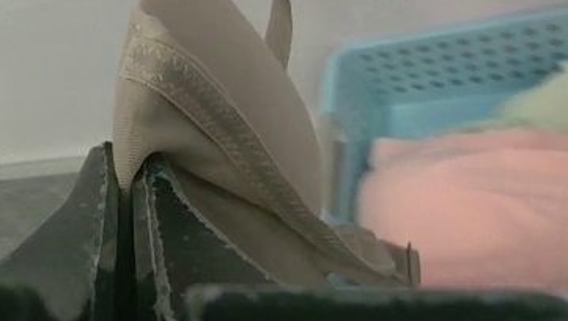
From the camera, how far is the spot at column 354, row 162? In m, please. 0.568
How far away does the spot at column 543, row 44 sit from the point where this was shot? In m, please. 0.543
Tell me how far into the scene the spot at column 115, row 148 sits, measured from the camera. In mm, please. 132
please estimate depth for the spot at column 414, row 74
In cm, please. 58.8
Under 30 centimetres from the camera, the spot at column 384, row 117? No.
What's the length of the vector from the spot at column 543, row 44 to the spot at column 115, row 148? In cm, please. 47.3
